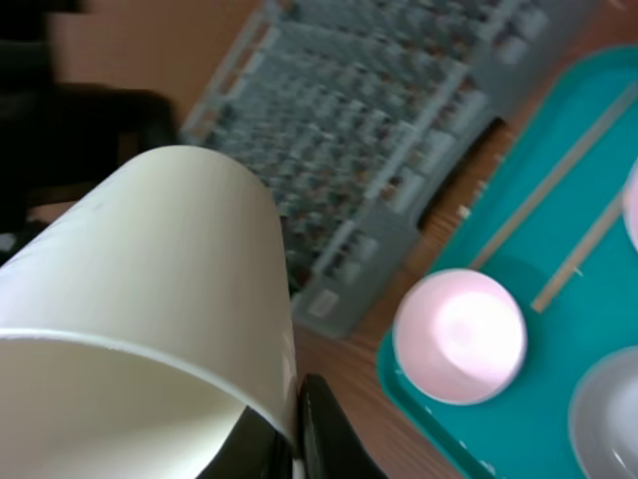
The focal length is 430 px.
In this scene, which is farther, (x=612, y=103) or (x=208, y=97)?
(x=208, y=97)

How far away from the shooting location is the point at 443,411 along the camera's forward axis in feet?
1.400

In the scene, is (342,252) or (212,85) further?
(212,85)

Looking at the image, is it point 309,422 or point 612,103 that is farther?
point 612,103

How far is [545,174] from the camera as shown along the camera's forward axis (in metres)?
0.441

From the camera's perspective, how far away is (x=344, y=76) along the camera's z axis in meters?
0.664

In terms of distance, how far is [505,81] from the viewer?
18.08 inches

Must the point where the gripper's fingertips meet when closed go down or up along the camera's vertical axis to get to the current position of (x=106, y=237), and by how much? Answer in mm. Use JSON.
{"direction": "up", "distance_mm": 35}

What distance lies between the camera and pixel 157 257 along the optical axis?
3.15 inches

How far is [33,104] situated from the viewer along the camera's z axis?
17.7 cm

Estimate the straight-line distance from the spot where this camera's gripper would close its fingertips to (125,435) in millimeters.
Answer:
53

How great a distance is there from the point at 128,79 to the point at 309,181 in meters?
0.426

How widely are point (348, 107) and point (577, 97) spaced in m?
0.295

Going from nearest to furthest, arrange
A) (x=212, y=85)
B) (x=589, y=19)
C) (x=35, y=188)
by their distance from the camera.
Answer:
1. (x=35, y=188)
2. (x=589, y=19)
3. (x=212, y=85)

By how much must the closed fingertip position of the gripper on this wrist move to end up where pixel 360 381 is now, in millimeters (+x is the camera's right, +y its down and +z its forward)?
(53, 128, 404)

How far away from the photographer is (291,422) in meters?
0.074

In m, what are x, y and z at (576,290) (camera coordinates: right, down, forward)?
(0.225, 0.045, 0.390)

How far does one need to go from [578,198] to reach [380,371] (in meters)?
0.256

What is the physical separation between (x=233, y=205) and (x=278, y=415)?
2.29 inches

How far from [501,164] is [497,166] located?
21mm

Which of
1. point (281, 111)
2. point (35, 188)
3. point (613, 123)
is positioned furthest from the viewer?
point (281, 111)

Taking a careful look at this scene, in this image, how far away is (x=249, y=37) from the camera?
2.600 feet

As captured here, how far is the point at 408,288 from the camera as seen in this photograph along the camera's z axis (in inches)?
19.73

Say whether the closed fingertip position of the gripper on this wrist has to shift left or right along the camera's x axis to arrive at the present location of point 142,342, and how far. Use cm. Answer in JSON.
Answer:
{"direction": "left", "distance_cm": 1.9}

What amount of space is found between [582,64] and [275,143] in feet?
1.453

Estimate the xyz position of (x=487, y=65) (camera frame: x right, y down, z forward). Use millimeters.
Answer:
(167, -173, 437)

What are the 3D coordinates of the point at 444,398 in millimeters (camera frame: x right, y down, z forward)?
(110, 140, 386)
